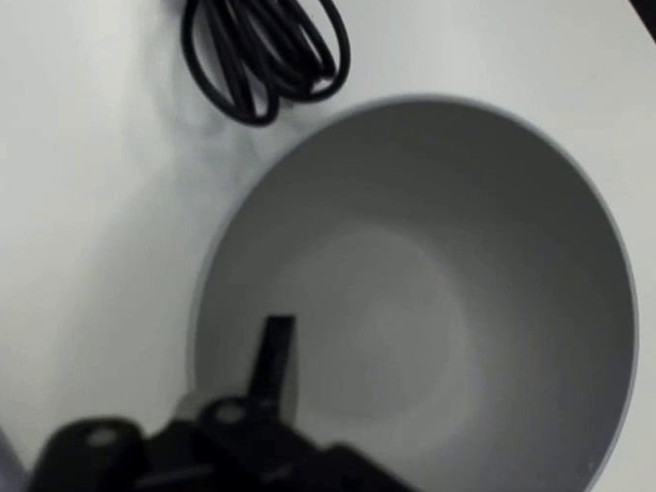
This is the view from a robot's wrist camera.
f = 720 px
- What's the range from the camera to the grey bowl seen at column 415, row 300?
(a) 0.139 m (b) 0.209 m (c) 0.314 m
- c
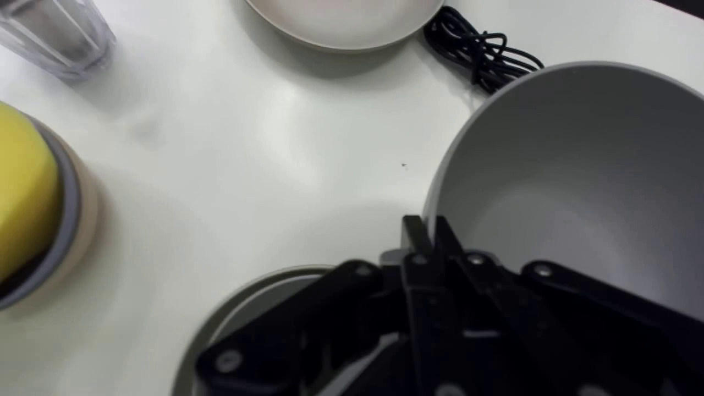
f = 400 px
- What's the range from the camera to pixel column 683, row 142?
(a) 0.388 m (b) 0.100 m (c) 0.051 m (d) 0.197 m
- d
